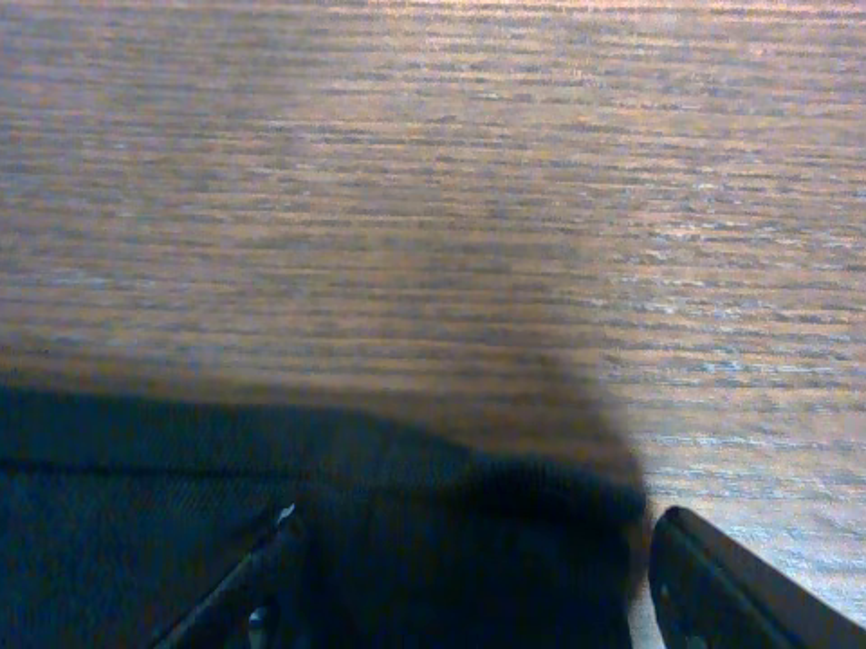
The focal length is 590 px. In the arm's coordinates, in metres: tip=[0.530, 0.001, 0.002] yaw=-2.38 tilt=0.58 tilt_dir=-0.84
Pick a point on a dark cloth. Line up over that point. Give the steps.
Dark cloth: pixel (83, 496)
Spot straight below the gripper: (476, 529)
Error right in the image ≈ -0.069 m
Error up in the image ≈ 0.005 m
Image right, in the arm's axes = (cos(yaw), sin(yaw)) = (cos(-2.38), sin(-2.38)) = (-0.724, -0.690)
Image up, in the arm's axes = (-sin(yaw), cos(yaw)) = (0.690, -0.724)
Move = error right * image right + error up * image up = -0.069 * (-0.724, -0.690) + 0.005 * (0.690, -0.724) = (0.053, 0.044) m
New position = tip + move = (0.530, 0.001) + (0.053, 0.044) = (0.583, 0.045) m
Length of the move = sqrt(0.053^2 + 0.044^2) = 0.069 m
Lined up already (within 0.02 m)? 0.069 >= 0.02, so no
